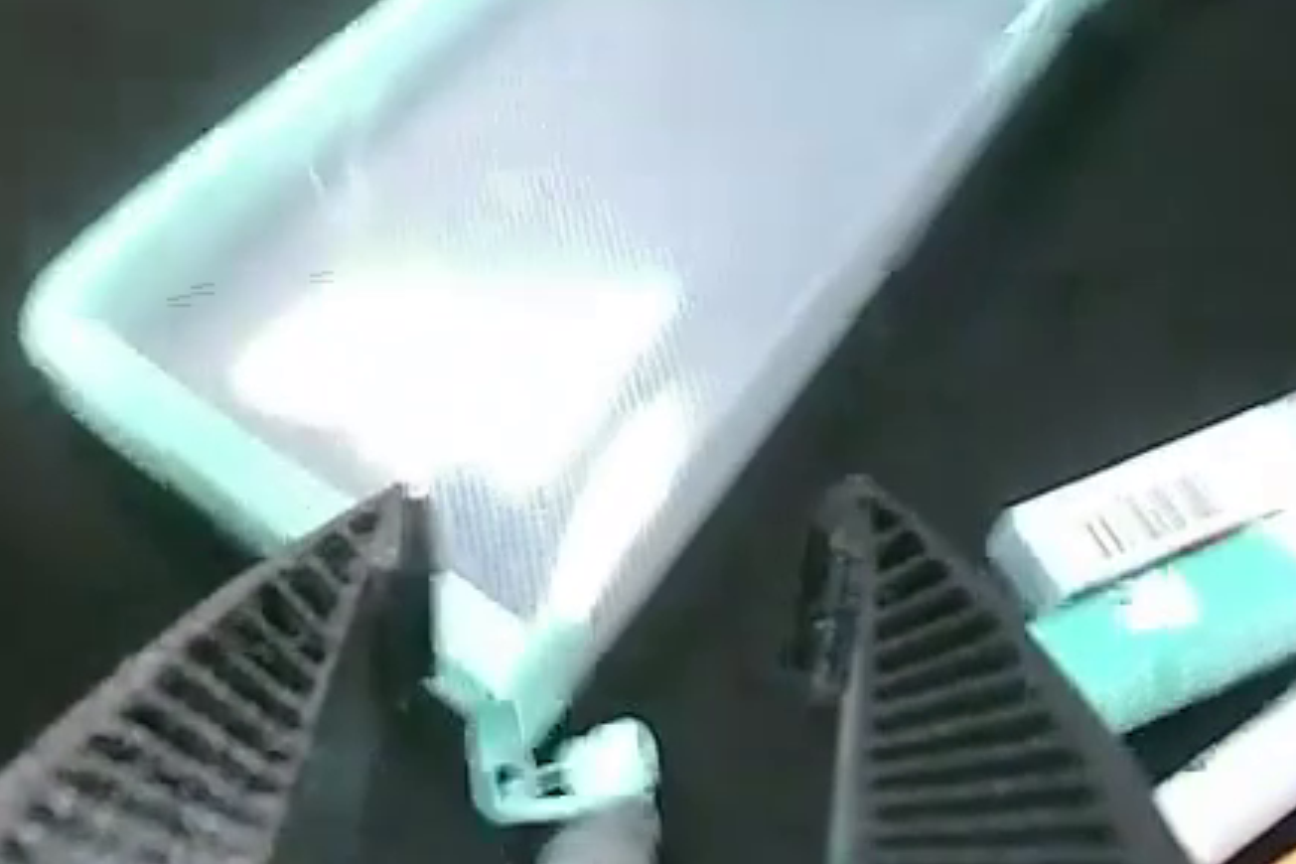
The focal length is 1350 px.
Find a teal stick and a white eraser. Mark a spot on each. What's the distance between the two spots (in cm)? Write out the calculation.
Teal stick: pixel (1234, 591), depth ~ 20.7 cm
White eraser: pixel (1190, 496), depth ~ 21.9 cm
Gap across the image ~ 1.3 cm
Depth gap = 21.9 - 20.7 = 1.2 cm
Distance = sqrt(gap across the image**2 + depth gap**2) = sqrt(1.3**2 + 1.2**2) = 1.8 cm
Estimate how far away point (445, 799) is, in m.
0.210
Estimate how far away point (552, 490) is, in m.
0.238
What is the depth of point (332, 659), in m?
0.107
